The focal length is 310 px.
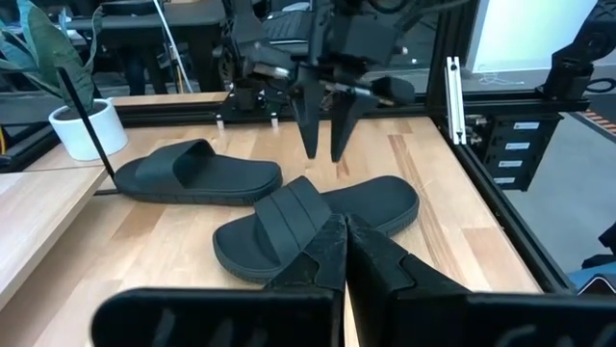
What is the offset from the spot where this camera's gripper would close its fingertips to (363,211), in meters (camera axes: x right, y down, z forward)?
(0.050, 0.020, 0.245)

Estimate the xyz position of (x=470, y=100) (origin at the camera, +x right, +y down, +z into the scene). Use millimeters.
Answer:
(320, -153, 623)

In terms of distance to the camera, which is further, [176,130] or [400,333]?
[176,130]

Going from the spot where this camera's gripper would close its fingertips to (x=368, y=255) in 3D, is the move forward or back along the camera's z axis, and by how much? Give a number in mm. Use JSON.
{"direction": "back", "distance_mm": 36}

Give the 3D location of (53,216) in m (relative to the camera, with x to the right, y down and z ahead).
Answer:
(-0.296, 0.045, 0.355)

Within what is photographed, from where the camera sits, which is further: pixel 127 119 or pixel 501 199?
pixel 127 119

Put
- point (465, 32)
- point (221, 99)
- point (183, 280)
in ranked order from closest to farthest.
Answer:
point (183, 280) → point (465, 32) → point (221, 99)

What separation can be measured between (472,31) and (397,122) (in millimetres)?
195

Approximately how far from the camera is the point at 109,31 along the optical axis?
86.7 centimetres

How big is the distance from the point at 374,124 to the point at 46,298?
533mm

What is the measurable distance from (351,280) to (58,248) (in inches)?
16.90

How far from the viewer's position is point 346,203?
0.367m

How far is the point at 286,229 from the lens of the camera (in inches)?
12.01

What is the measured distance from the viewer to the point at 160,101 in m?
0.742

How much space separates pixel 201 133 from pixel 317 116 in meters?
0.358

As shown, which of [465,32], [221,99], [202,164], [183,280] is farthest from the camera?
[221,99]

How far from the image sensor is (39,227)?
13.42 inches

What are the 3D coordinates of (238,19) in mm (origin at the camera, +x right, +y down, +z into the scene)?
(-108, -233, 460)

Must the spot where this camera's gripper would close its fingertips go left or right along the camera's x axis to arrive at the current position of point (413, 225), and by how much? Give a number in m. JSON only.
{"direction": "right", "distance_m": 0.113}

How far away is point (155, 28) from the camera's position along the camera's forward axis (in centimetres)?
85.8

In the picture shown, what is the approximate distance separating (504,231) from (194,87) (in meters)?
0.907

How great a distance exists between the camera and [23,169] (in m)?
0.521

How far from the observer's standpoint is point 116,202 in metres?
0.439

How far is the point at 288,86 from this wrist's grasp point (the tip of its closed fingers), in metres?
0.242

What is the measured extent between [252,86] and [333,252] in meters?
0.563

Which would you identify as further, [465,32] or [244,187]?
[465,32]

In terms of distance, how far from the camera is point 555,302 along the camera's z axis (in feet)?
0.112
